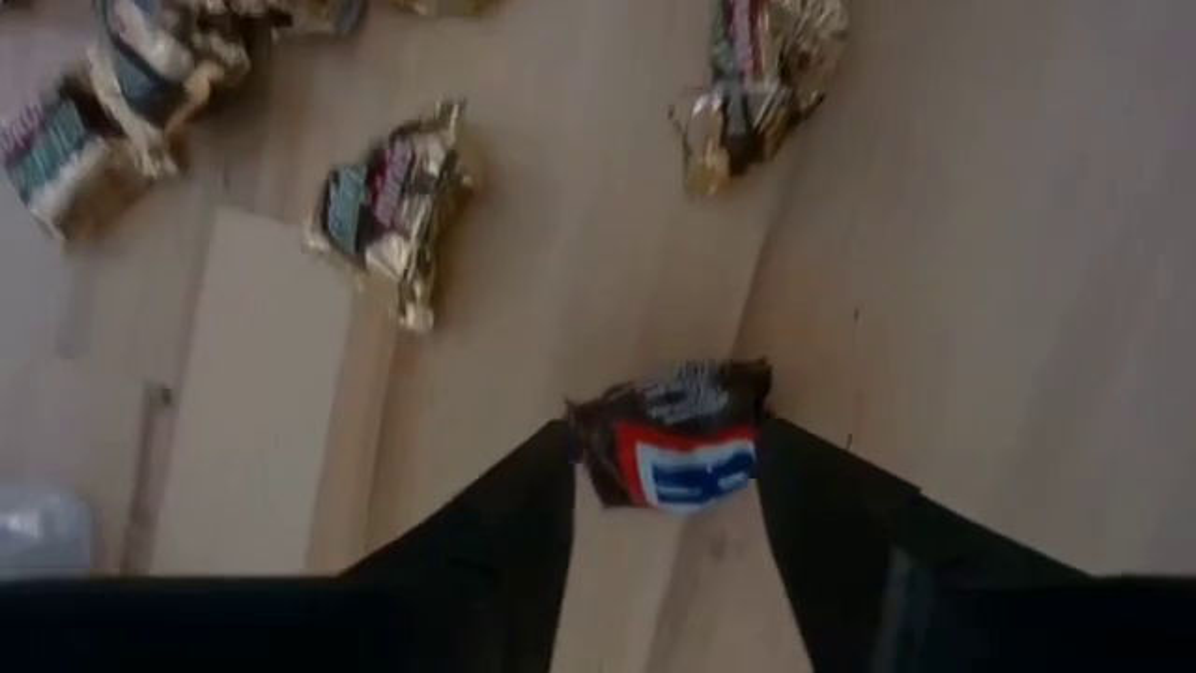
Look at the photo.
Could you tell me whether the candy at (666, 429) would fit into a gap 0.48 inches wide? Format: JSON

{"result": false}

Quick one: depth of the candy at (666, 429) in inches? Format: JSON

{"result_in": 4.5}

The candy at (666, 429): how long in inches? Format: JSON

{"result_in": 1.5}

